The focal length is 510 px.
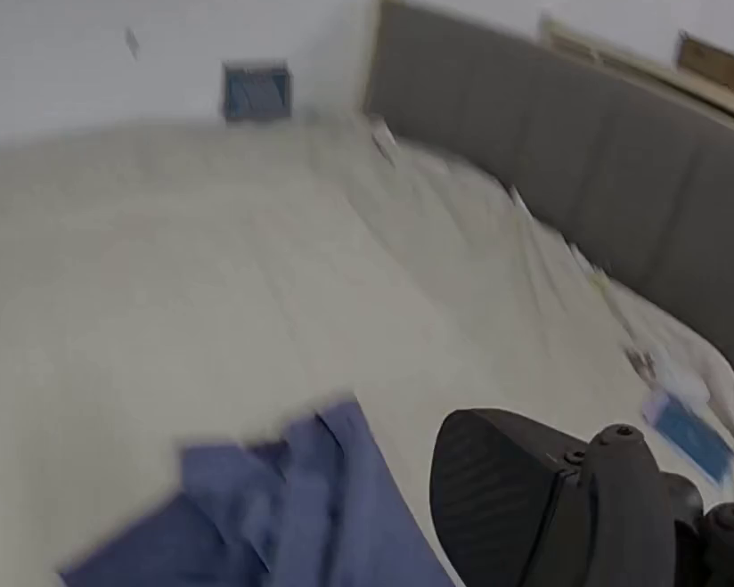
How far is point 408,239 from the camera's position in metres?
0.790

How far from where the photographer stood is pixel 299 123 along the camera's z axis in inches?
45.68

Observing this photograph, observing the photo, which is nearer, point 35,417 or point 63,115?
point 35,417

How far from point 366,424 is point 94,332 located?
30.2 cm

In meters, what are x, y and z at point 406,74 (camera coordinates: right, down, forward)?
(0.110, -0.480, 1.079)

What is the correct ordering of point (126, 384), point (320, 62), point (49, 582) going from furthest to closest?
point (320, 62) → point (126, 384) → point (49, 582)

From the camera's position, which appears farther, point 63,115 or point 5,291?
point 63,115

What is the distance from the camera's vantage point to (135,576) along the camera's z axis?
327 mm

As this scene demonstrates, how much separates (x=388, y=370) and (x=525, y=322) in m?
0.222

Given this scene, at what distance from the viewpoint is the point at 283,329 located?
58.4 centimetres

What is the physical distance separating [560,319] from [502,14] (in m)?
1.234

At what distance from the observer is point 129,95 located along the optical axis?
0.952 metres

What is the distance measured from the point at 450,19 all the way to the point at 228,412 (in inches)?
34.54

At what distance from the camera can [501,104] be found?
89.6 cm

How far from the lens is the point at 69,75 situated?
2.767ft

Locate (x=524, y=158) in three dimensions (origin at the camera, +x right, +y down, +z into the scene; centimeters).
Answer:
(29.3, -22.4, 88.2)

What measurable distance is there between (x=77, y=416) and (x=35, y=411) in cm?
4.1

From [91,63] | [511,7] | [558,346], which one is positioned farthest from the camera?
[511,7]

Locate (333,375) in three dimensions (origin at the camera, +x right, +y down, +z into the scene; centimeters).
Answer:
(-3.3, 8.8, 55.1)

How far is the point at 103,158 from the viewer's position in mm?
819

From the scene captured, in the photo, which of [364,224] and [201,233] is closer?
[201,233]

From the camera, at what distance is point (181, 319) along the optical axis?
552mm

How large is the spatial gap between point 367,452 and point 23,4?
983 millimetres
